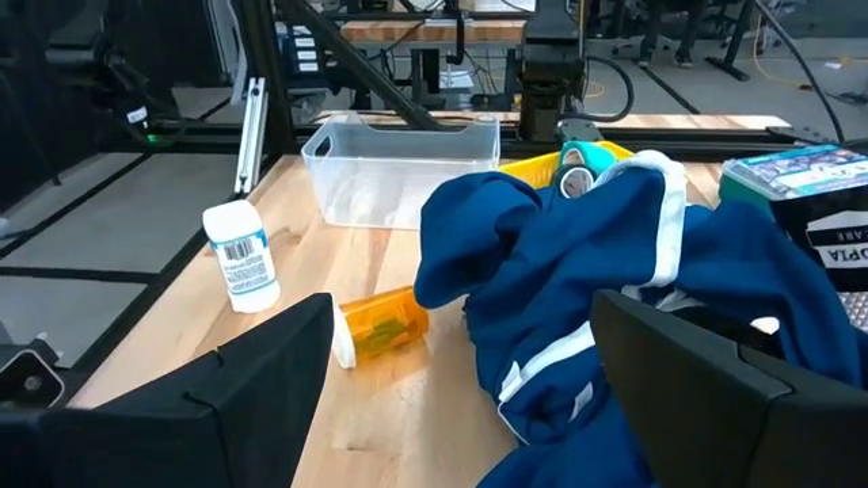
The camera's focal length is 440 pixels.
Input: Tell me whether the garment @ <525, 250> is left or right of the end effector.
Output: Right
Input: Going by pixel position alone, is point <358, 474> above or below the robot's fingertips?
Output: Below
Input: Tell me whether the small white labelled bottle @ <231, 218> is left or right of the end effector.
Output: Left
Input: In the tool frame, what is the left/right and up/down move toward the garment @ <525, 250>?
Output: Right: 1.4 in; down: 1.0 in
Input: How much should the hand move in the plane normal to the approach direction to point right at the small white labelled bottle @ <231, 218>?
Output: Left: 6.4 in; down: 1.7 in
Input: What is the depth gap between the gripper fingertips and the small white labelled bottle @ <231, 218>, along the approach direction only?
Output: ~8.6 in
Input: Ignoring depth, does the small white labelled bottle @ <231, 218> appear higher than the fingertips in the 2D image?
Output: Yes
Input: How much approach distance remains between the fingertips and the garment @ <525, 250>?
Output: ~4.2 in
